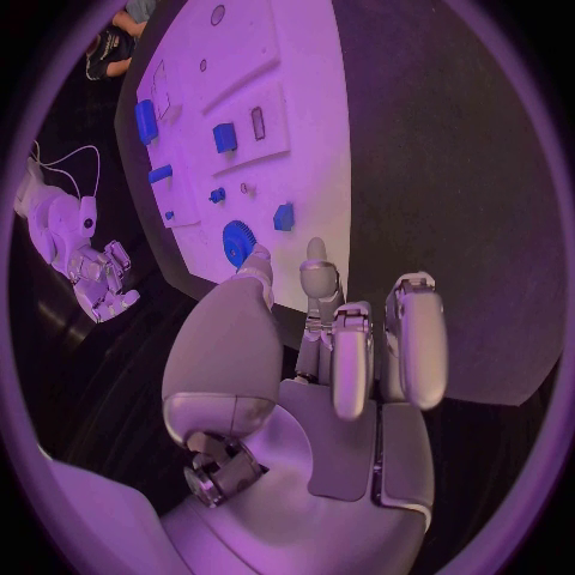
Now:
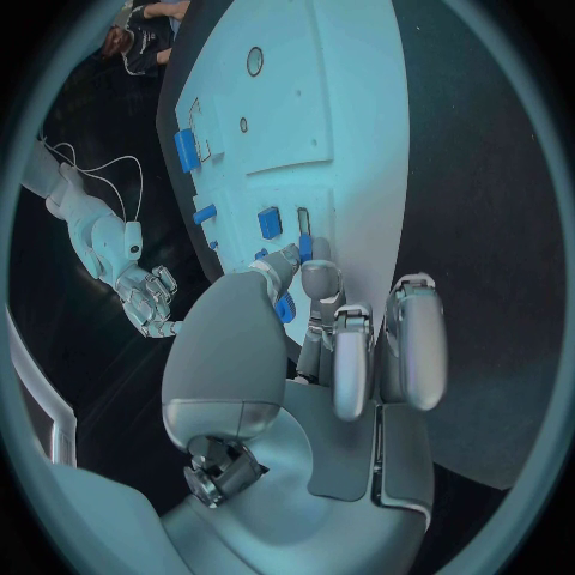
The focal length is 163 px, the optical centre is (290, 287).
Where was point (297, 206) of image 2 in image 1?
[251, 109]
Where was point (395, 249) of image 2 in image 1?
[346, 112]
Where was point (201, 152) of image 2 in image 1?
[161, 109]
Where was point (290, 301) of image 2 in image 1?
[250, 233]
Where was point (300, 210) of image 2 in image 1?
[253, 111]
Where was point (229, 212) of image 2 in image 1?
[185, 166]
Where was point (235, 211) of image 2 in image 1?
[191, 161]
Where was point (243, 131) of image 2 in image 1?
[202, 70]
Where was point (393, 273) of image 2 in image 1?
[349, 137]
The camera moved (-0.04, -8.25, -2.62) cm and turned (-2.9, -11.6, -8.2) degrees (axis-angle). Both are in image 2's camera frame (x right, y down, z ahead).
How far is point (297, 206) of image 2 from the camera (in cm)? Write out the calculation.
Same point in image 1: (251, 109)
Lens distortion: too large to triangulate
Depth ≈ 13.6 cm
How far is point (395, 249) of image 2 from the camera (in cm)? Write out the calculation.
Same point in image 1: (346, 112)
Lens distortion: too large to triangulate
Depth ≈ 10.2 cm
